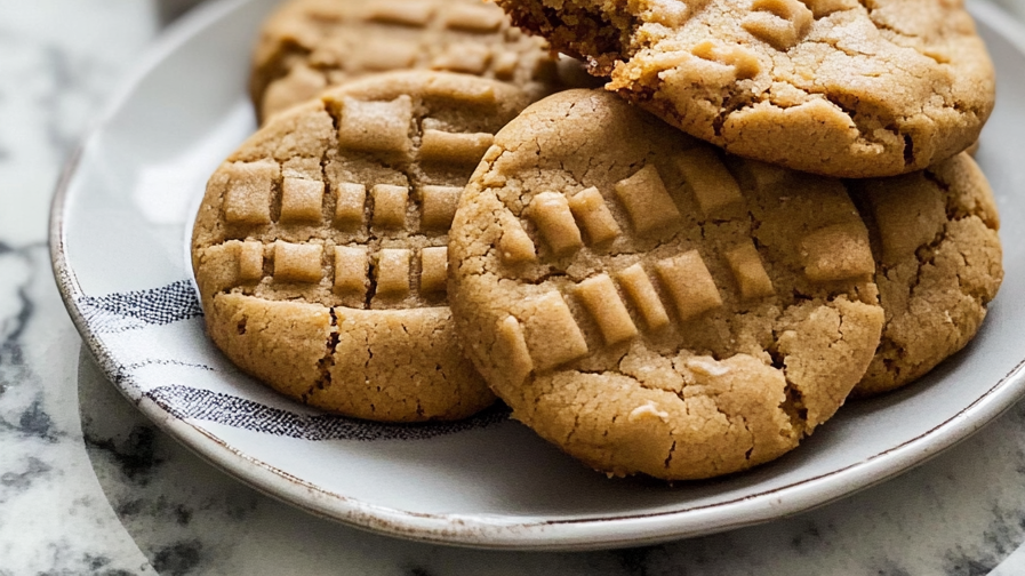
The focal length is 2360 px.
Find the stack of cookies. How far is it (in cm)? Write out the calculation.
Location: (619, 185)
Endpoints: (198, 221), (976, 138)
Size in pixels = √((976 - 198)² + (221 - 138)²) = 782 px
True size ≈ 12.1 cm
Distance from the camera = focal length × true size / size in pixels = 2360 × 12.1 / 782 = 36.5 cm
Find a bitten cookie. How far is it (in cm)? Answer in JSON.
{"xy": [752, 21], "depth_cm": 37.2}
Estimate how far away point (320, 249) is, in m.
0.372
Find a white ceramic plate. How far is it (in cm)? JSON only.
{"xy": [493, 448], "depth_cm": 35.6}
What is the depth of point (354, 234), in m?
0.375
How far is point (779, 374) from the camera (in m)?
0.348
